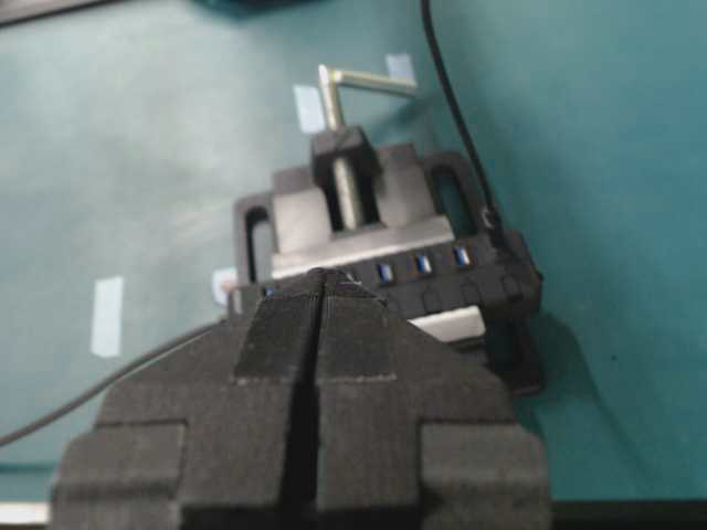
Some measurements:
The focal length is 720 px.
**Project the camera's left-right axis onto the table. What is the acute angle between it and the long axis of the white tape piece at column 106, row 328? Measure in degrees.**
81°

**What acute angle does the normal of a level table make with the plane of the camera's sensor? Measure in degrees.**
52°

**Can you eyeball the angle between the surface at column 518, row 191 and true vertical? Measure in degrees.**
90°

